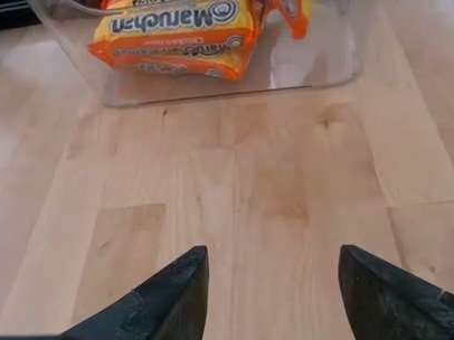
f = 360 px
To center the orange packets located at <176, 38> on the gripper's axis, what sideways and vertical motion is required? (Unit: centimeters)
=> 6.1 to the left, then 8.0 up
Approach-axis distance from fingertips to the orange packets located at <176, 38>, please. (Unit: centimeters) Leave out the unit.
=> 19.6
